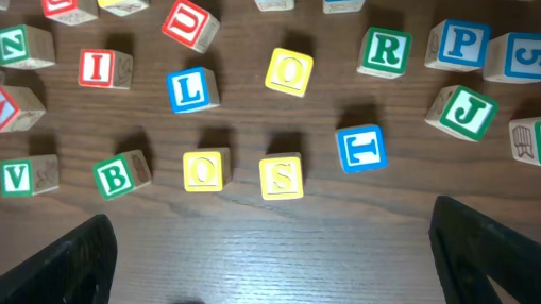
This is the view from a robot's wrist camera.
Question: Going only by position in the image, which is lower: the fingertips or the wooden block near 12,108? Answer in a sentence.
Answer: The fingertips are lower in the image.

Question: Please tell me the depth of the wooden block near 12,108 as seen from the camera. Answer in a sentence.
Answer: The distance from the camera to the wooden block near 12,108 comes out to 28.4 centimetres.

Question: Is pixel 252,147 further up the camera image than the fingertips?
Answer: Yes.

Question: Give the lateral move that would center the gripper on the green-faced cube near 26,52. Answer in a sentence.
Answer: Centering the tool tip on the green-faced cube near 26,52 calls for a sideways translation of 19.7 centimetres left.

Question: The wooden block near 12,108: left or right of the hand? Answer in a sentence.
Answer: Compared with the jaws, the wooden block near 12,108 is off to the left.

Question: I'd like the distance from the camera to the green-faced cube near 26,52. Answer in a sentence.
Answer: Along the camera's viewing axis, the green-faced cube near 26,52 is 28.3 centimetres out.

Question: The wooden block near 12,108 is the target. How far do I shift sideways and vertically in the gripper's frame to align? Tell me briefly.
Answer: The gripper should go 20.9 centimetres left and 4.5 centimetres down.

